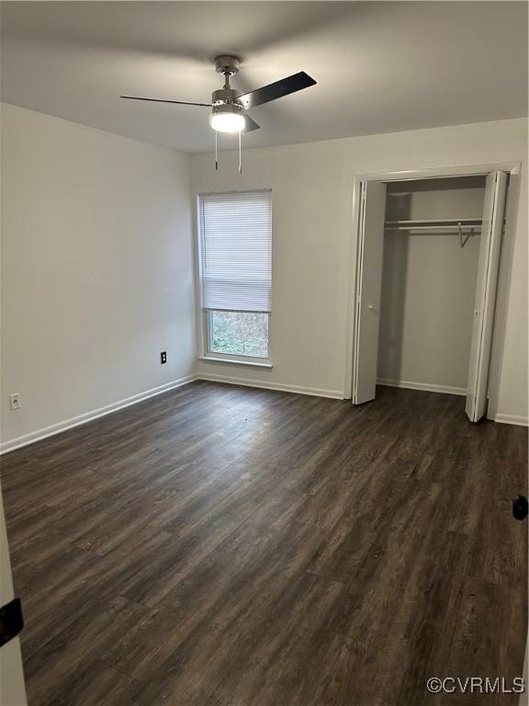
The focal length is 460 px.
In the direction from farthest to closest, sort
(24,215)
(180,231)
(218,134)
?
1. (180,231)
2. (218,134)
3. (24,215)

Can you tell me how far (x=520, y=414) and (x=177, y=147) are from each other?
427 centimetres

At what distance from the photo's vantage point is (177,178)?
16.8 ft

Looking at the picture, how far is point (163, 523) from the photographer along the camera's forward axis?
2.65 m

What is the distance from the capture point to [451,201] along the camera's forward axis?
4805 mm

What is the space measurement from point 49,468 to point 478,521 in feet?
9.50

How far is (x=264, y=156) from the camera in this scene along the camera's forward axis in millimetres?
4852

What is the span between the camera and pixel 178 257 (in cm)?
524

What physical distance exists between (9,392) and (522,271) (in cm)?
431

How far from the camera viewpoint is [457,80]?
9.38 ft

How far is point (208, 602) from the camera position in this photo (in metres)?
2.05

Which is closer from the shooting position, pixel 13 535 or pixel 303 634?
pixel 303 634

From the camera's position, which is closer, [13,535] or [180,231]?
[13,535]

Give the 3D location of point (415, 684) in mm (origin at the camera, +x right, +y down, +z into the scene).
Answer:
(546, 1196, 1657)

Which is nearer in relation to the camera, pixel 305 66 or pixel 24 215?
pixel 305 66

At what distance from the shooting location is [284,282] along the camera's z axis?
501 centimetres

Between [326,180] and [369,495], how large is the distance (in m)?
3.10

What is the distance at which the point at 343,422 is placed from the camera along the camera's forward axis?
424 centimetres

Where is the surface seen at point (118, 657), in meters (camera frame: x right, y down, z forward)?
(-0.56, 1.17, 1.76)

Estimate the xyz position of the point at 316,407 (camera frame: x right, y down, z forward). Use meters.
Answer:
(0.53, 0.55, 4.65)

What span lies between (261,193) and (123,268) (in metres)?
1.69

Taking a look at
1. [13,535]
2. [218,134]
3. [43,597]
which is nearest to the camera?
[43,597]

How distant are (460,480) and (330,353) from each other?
2061mm
